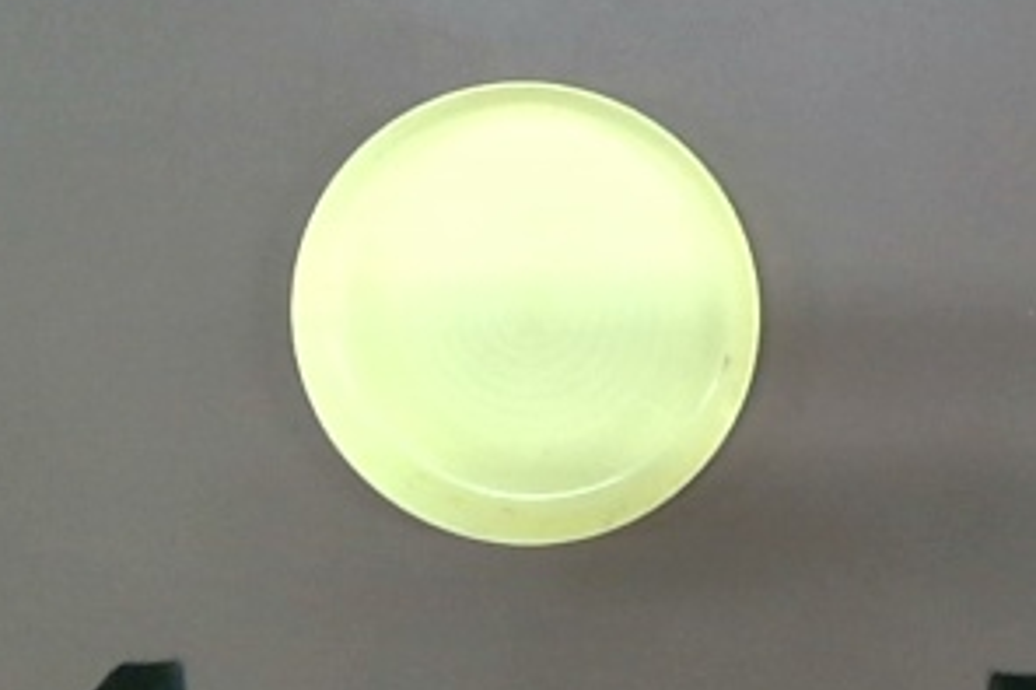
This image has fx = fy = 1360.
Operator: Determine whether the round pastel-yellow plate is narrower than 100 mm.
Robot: Nope
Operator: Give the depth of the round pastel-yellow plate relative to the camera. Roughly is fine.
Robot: 552 mm
